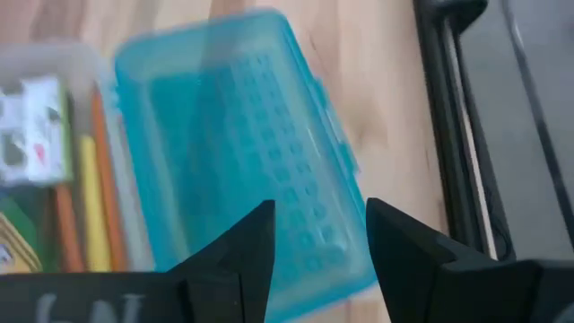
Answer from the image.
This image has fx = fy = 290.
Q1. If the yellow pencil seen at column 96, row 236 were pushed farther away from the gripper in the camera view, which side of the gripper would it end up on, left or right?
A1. left

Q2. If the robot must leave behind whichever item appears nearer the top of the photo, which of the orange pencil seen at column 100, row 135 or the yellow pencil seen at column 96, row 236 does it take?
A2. the yellow pencil

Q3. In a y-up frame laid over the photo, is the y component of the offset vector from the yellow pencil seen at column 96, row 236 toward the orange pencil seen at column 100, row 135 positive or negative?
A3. positive

